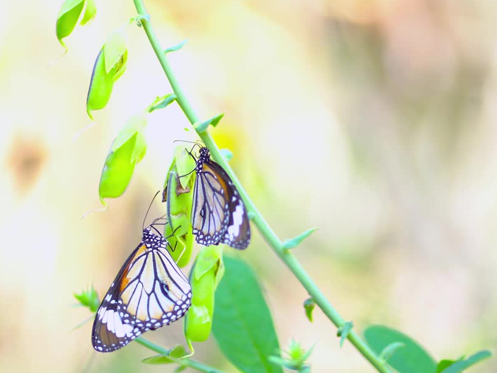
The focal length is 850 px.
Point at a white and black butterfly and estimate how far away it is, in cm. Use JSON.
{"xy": [141, 295], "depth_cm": 28.5}
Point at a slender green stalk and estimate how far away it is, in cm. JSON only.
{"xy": [203, 365], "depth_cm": 29.6}
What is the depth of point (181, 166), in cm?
26.3
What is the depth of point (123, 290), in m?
0.293
